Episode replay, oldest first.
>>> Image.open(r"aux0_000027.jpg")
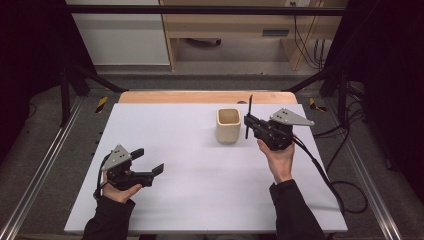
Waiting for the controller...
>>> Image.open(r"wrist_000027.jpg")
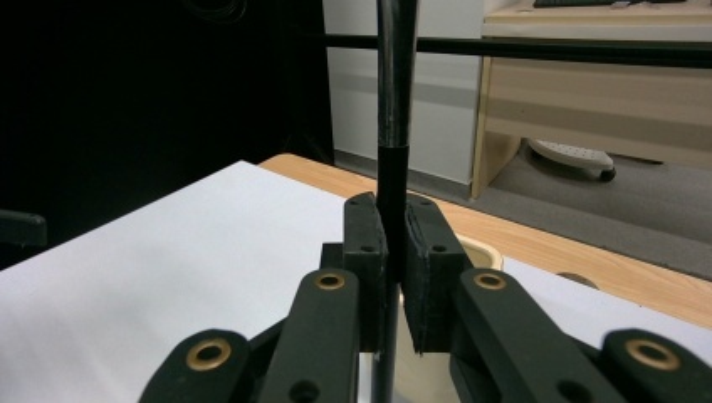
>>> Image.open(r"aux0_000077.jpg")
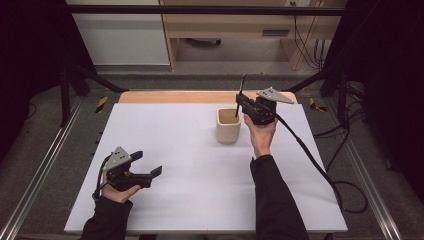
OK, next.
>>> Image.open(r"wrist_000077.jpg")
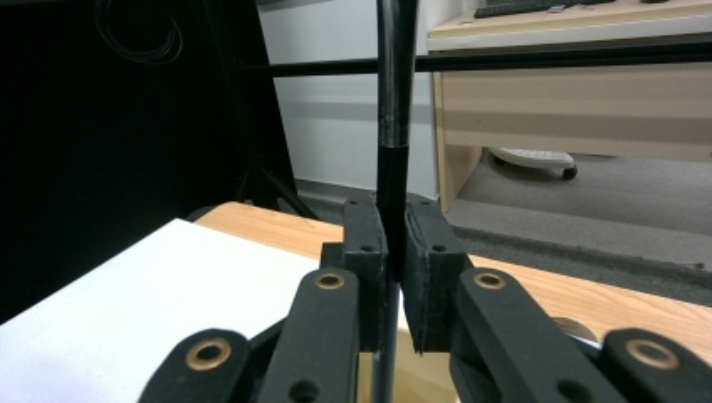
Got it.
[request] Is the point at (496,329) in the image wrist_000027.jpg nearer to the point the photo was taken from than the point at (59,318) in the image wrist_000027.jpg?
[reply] yep
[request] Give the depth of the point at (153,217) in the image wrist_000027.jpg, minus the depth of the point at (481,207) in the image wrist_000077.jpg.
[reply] -106.2 cm
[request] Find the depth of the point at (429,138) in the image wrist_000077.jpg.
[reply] approx. 142.1 cm
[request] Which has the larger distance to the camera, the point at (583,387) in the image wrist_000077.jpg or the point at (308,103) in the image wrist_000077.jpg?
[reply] the point at (308,103) in the image wrist_000077.jpg
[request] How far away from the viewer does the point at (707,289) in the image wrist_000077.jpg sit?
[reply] approx. 105.4 cm
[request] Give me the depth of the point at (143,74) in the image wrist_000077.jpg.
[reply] approx. 116.7 cm
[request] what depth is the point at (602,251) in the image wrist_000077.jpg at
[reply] approx. 124.7 cm
